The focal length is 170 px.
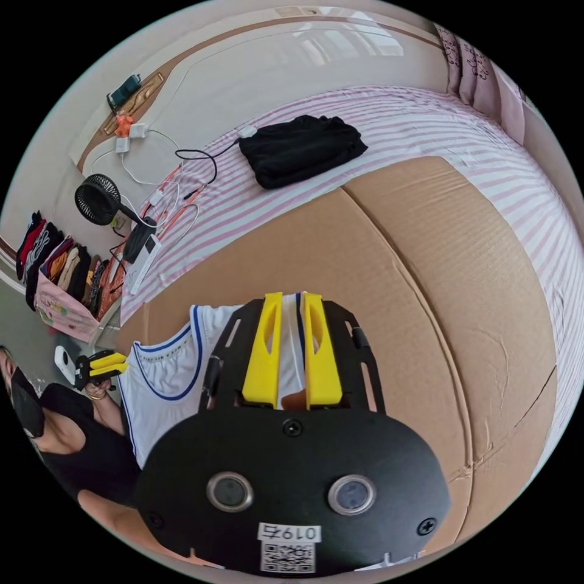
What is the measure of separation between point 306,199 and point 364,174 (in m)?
0.135

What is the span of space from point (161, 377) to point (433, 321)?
0.487 m

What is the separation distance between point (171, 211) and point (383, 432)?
0.741m

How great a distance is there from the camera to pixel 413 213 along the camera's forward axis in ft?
0.729

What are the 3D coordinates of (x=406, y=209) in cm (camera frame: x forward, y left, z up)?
(22.9, -19.5, 14.5)

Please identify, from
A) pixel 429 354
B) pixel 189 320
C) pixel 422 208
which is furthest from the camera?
pixel 189 320

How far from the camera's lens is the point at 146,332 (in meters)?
0.341

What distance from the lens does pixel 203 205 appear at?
42.8cm

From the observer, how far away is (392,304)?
20.2cm

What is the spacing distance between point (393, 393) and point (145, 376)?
1.604 ft

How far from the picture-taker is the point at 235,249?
0.319 m

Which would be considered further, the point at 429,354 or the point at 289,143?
the point at 289,143

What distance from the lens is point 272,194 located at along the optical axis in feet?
1.172

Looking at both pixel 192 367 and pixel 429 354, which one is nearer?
pixel 429 354

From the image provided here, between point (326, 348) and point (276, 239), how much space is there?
25.2 cm

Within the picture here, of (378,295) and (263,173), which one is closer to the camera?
(378,295)

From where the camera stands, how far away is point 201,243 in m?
0.379

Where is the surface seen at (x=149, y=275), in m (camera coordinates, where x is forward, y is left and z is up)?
(0.440, 0.455, 0.065)

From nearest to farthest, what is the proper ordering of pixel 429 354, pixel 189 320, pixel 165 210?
pixel 429 354, pixel 189 320, pixel 165 210

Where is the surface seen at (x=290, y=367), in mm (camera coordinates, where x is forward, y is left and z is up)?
(202, 0, -89)

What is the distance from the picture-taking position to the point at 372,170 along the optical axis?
299mm

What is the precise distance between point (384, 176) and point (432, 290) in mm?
244

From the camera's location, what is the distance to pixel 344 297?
0.226 metres
